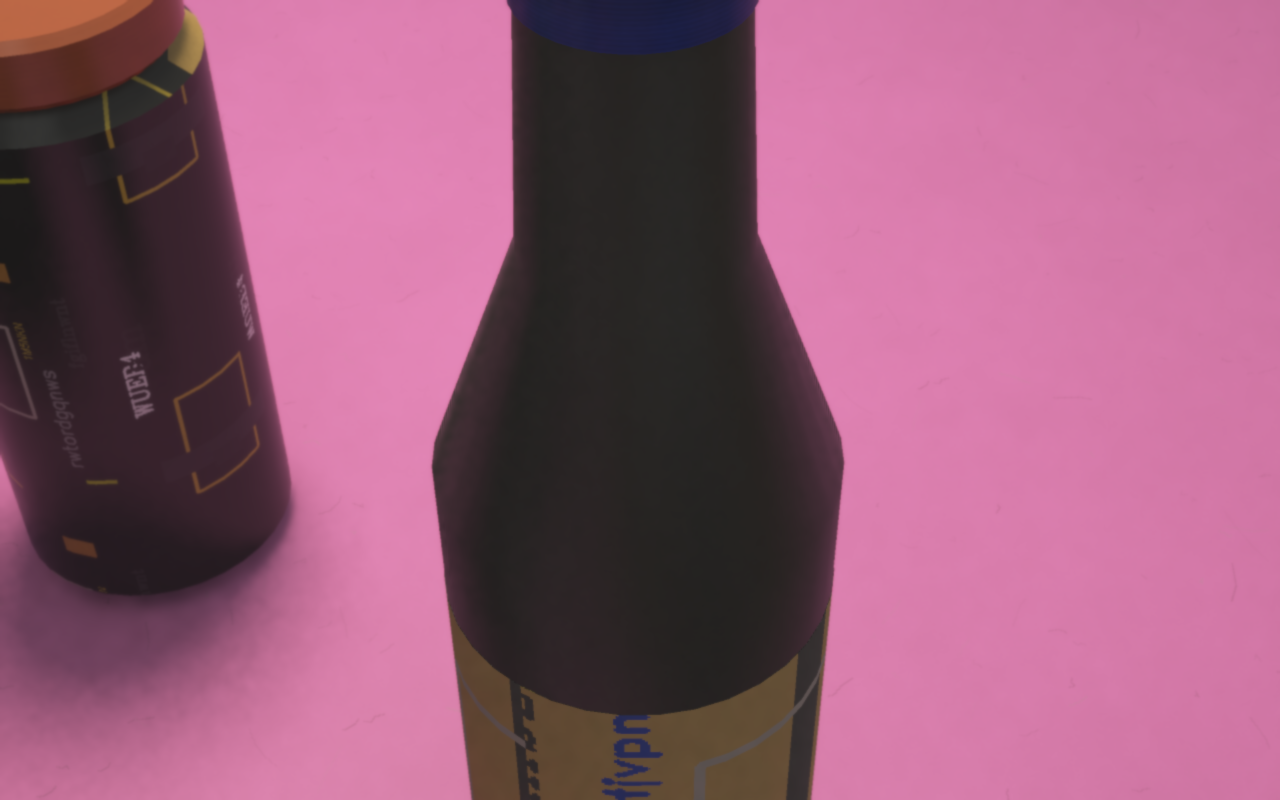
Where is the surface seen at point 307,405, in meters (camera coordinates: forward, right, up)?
(0.470, -0.088, -0.001)

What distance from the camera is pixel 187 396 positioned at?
38.2 centimetres

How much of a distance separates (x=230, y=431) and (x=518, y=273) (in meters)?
0.19

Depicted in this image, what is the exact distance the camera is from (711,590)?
0.779 feet

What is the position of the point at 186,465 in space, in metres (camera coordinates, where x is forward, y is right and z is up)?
(0.392, -0.100, -0.014)

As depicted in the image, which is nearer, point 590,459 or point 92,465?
point 590,459

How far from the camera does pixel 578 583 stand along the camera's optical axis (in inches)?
9.30

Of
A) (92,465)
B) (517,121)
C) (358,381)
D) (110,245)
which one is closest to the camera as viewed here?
(517,121)

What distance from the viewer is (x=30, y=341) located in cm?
36.1

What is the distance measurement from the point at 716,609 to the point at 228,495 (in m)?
0.20

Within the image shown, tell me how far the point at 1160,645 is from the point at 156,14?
25.8 centimetres

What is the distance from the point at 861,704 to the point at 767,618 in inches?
6.18

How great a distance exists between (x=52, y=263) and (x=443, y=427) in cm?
13.1

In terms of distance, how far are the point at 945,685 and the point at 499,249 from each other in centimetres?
19.5

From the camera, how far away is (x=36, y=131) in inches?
12.97

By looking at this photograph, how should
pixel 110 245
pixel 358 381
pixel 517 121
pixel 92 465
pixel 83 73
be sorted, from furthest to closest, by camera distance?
pixel 358 381, pixel 92 465, pixel 110 245, pixel 83 73, pixel 517 121

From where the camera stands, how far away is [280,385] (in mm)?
476

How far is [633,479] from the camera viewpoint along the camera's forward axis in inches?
9.02

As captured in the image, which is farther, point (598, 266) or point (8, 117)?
point (8, 117)

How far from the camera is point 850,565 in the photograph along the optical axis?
42.7 cm

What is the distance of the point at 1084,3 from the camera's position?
61.9 centimetres

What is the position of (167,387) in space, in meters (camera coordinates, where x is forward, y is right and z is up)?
(0.377, -0.100, 0.003)

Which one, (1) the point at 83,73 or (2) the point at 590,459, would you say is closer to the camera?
(2) the point at 590,459
